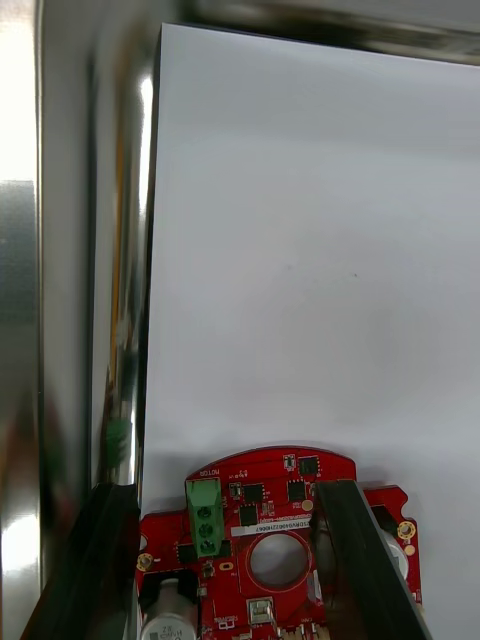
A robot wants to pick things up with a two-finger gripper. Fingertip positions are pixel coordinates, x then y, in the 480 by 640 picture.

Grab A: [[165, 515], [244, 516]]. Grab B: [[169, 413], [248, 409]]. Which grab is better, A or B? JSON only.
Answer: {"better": "A", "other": "misses"}

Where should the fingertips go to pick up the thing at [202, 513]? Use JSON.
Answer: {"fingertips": [[157, 522], [258, 495]]}

